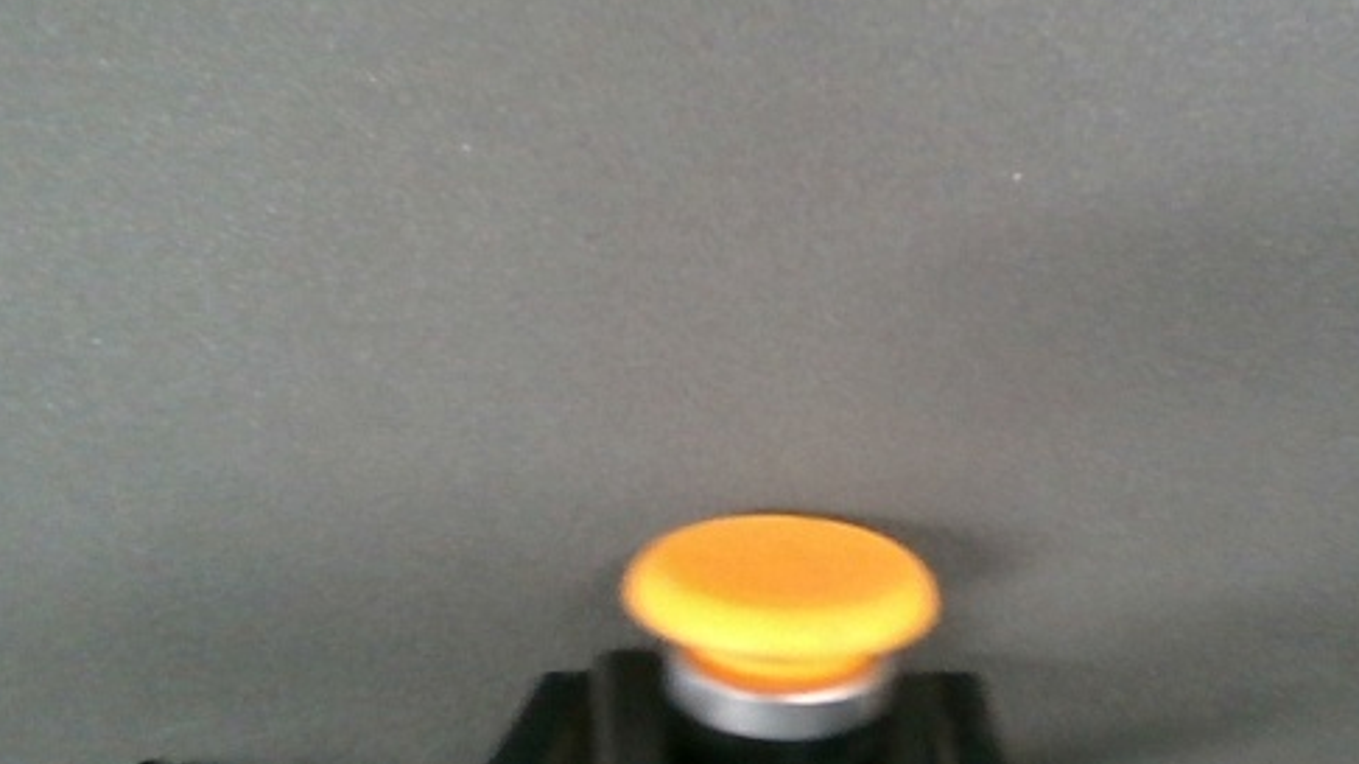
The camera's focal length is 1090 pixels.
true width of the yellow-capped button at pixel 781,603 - 3.9 centimetres
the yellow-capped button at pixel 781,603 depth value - 12.8 centimetres
